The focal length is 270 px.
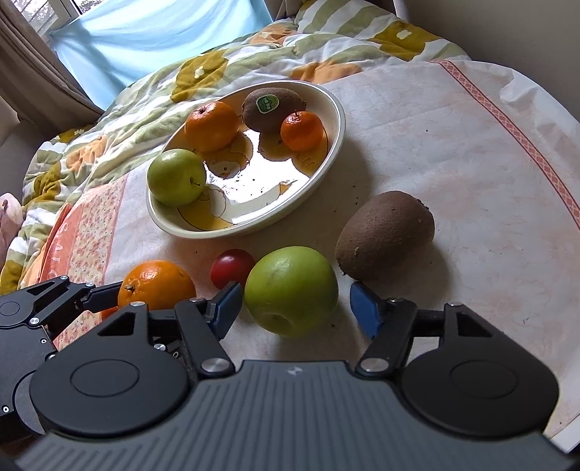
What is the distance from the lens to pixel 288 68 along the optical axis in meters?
0.67

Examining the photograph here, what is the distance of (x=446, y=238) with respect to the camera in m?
0.16

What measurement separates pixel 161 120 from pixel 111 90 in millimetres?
937

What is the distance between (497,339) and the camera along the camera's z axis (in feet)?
0.18

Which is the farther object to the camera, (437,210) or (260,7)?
(260,7)

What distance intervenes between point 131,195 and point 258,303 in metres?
0.28

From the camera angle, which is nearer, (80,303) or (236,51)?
(80,303)

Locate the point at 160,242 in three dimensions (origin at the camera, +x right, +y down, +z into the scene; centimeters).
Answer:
(-12.9, 2.0, 24.1)

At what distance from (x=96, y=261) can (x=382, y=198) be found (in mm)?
317

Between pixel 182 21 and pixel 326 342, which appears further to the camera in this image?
pixel 182 21

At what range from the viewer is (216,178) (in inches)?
9.99

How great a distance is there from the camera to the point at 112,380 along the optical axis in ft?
0.14

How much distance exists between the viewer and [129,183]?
0.32m

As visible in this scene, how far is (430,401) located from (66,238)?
47.4cm

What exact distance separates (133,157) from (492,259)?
2.928ft

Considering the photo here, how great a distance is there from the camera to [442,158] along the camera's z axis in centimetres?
19.7

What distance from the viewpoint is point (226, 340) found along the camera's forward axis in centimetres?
17.2

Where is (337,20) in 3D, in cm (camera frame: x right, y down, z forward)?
(16.2, -73.9, 77.3)

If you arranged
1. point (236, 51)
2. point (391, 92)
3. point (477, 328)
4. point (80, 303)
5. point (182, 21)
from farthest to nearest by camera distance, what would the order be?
point (182, 21) → point (236, 51) → point (391, 92) → point (80, 303) → point (477, 328)

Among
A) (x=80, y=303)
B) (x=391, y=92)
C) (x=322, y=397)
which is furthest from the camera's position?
(x=391, y=92)

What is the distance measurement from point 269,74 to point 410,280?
70.2 cm

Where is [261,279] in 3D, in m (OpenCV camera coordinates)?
(-0.014, 0.026, 0.122)

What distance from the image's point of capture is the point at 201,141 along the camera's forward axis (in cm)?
25.4
